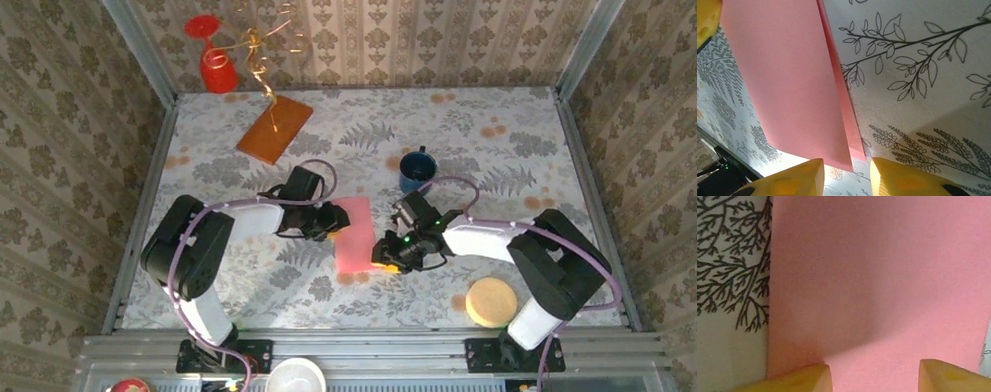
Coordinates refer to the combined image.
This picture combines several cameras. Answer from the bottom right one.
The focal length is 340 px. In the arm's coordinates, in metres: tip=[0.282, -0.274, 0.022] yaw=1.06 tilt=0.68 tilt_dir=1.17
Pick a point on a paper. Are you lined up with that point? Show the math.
Paper: at (889, 219)
Going straight down, the gripper lands at: (855, 362)
Error right in the picture ≈ 0.013 m
Error up in the picture ≈ 0.042 m
Picture right, in the arm's axes = (cos(yaw), sin(yaw)) = (cos(1.06), sin(1.06)) = (0.489, 0.872)
Picture up, in the arm's axes = (-sin(yaw), cos(yaw)) = (-0.872, 0.489)
Move = error right · picture right + error up · picture up = 0.013 · (0.489, 0.872) + 0.042 · (-0.872, 0.489) = (-0.030, 0.032) m
Goal = tip + move = (0.282, -0.274) + (-0.030, 0.032) = (0.252, -0.242) m
Length of the move = √((-0.030)² + 0.032²) = 0.044 m
Lined up (within 0.02 m)? 0.044 ≥ 0.02, so no
